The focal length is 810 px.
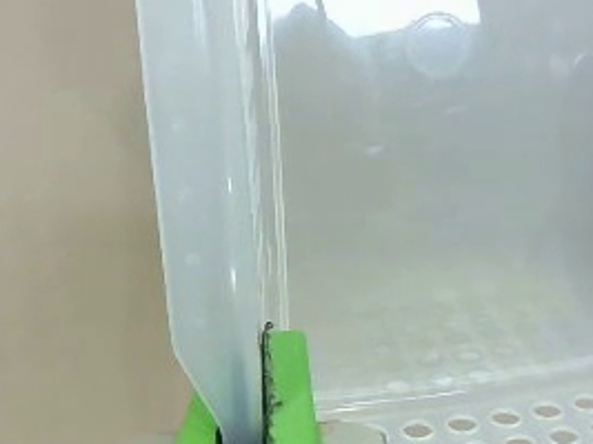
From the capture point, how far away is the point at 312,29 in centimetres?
21.5

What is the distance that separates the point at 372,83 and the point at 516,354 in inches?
3.92

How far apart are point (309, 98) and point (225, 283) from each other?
0.377 ft

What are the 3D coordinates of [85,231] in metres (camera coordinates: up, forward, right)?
(-0.004, 0.241, -0.064)

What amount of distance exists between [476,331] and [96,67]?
0.14 metres

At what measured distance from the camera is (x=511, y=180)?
230 mm

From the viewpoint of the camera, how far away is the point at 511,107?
22.2 cm

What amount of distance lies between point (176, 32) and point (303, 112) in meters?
0.12

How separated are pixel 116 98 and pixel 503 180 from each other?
11.5 centimetres

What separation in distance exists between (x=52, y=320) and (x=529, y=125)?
0.16 metres

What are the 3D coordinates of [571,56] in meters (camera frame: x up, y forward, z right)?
(0.045, 0.217, 0.079)

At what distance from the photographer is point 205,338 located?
0.12 m

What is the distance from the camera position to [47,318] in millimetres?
253

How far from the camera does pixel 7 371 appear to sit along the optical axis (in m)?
0.26

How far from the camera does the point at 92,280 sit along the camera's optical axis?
0.811ft

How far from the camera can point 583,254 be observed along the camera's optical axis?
0.782 feet

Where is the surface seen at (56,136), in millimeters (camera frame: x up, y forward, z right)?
(25, 230, -71)

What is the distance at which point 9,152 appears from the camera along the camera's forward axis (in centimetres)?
23.3
